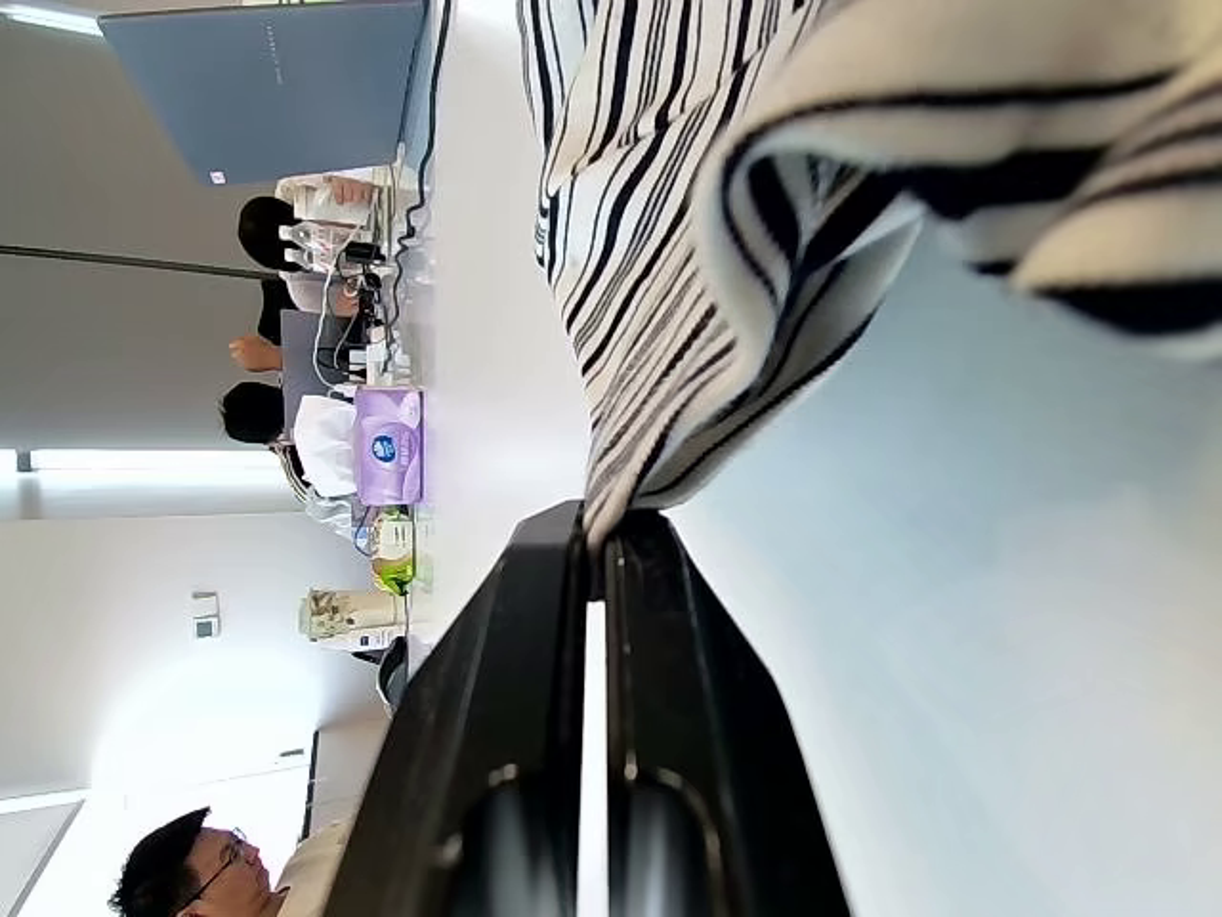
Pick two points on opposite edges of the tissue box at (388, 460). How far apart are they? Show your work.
Real size ≈ 13.0 cm
Edges: (388, 388), (388, 505)
Size in the image = 505 - 388 = 117 px
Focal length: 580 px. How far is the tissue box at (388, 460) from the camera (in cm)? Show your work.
Distance from the camera = focal length × real size / size in the image = 580 × 13.0 / 117 = 64.4 cm
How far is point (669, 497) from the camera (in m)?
0.088
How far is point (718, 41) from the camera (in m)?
0.120
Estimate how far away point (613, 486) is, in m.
0.087
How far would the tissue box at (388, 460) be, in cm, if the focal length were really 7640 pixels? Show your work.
Distance from the camera = focal length × real size / size in the image = 7640 × 13.0 / 117 = 848.9 cm
